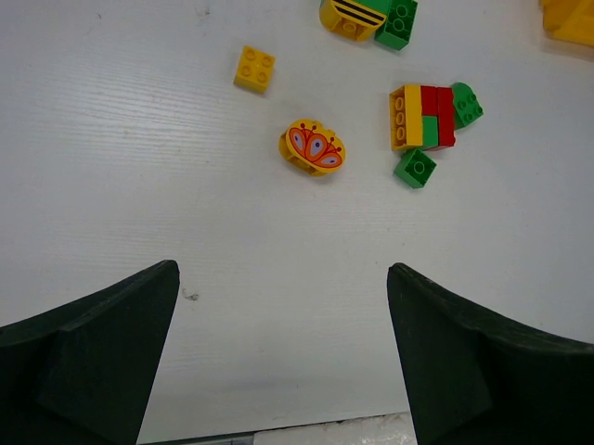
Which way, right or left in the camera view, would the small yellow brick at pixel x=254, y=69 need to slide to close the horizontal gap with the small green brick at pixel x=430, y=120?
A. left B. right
B.
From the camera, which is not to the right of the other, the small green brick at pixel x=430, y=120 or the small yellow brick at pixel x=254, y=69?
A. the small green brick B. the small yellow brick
B.
